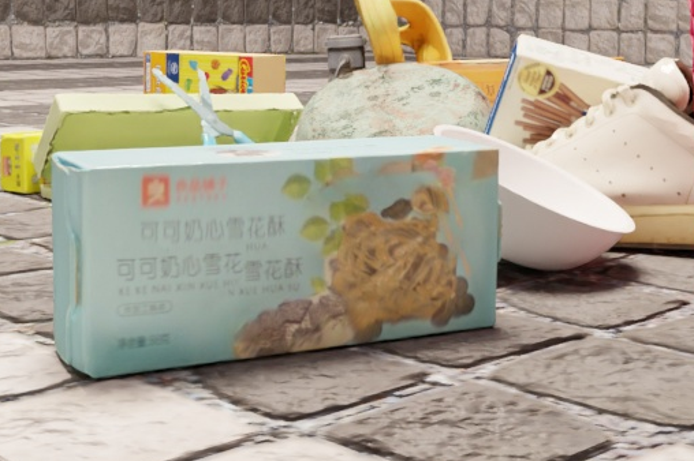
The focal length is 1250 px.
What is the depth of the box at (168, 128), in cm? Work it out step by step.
Opposite edges: (34, 157), (297, 98)
True size: about 18.7 cm
Size in pixels = sqrt((297 - 34)^2 + (157 - 98)^2) = 270 px
Distance from the camera = focal length * true size / size in pixels = 1250 * 18.7 / 270 = 86.6 cm
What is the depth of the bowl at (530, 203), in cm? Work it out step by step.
Opposite edges: (434, 130), (634, 230)
True size: about 11.2 cm
Size in pixels = sqrt((634 - 434)^2 + (230 - 130)^2) = 224 px
Distance from the camera = focal length * true size / size in pixels = 1250 * 11.2 / 224 = 62.5 cm
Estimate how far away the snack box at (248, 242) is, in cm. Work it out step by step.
Opposite edges: (52, 265), (500, 245)
True size: about 17.3 cm
Size in pixels = sqrt((500 - 52)^2 + (265 - 245)^2) = 448 px
Distance from the camera = focal length * true size / size in pixels = 1250 * 17.3 / 448 = 48.3 cm
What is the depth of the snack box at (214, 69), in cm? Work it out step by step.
Opposite edges: (145, 71), (285, 71)
True size: about 11.9 cm
Size in pixels = 285 - 145 = 140 px
Distance from the camera = focal length * true size / size in pixels = 1250 * 11.9 / 140 = 106.2 cm
